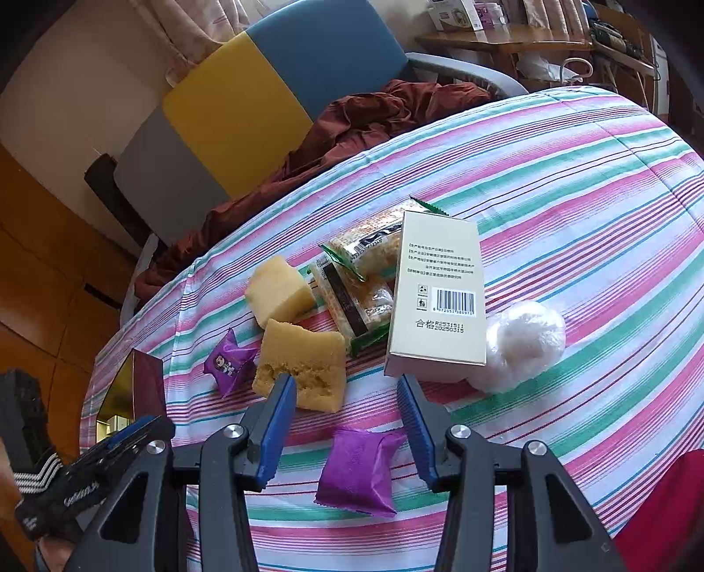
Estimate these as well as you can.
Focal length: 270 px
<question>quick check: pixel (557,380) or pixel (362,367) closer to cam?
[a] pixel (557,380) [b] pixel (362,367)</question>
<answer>a</answer>
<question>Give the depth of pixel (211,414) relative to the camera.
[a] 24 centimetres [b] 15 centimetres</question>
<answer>a</answer>
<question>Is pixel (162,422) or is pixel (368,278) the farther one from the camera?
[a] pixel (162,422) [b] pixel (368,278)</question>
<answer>b</answer>
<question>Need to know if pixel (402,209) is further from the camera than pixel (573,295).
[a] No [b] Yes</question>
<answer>b</answer>
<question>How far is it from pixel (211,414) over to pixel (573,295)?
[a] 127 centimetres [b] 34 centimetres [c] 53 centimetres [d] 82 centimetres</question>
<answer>b</answer>
